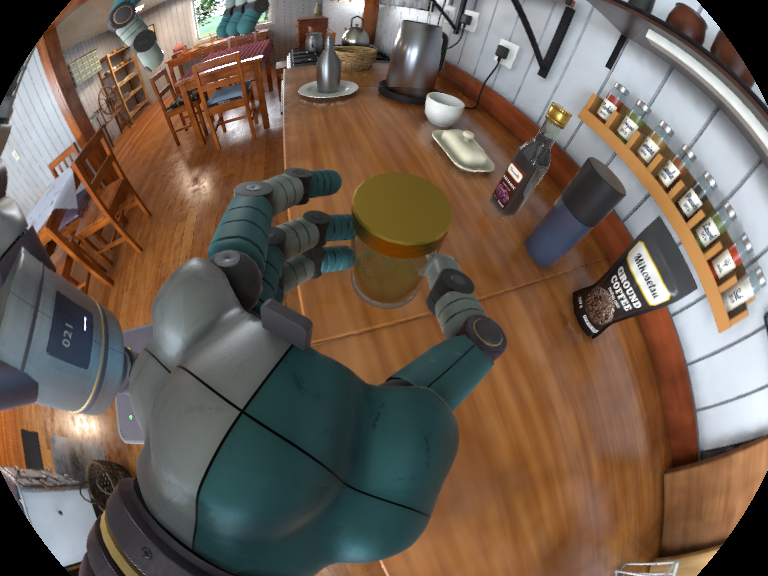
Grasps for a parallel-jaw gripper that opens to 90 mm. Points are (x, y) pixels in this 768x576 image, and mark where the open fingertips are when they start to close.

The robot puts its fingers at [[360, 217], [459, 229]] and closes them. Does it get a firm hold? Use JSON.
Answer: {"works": false, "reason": "finger_hits_object"}

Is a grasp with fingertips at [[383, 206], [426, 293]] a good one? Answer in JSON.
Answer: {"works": false, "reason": "finger_hits_object"}

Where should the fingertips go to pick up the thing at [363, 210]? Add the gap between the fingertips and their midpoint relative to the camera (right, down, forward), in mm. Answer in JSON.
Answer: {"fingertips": [[345, 217], [448, 242]], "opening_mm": 90, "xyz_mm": [11, -49, 211]}

